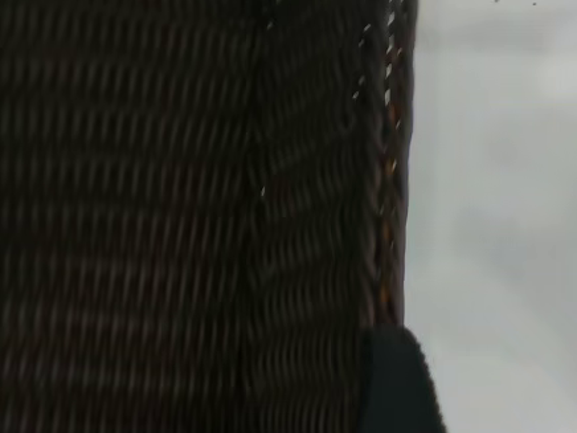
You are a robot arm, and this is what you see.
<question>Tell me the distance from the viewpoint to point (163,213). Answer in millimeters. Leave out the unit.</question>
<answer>347</answer>
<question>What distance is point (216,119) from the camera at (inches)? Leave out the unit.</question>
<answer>14.2</answer>
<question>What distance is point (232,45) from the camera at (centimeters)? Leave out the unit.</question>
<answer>37.4</answer>
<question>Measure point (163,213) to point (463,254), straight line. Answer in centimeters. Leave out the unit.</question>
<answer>14.5</answer>
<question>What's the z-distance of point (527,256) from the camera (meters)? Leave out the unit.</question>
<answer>0.395</answer>
